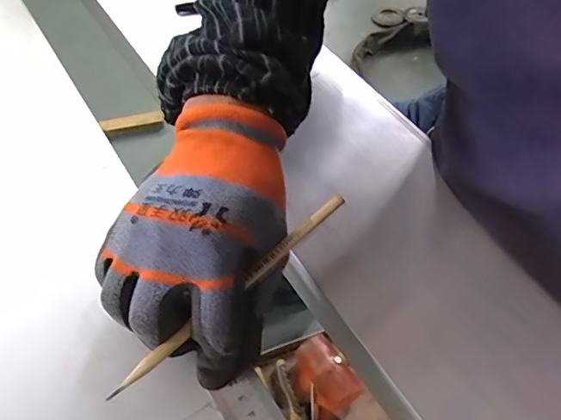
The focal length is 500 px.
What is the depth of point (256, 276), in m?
0.276
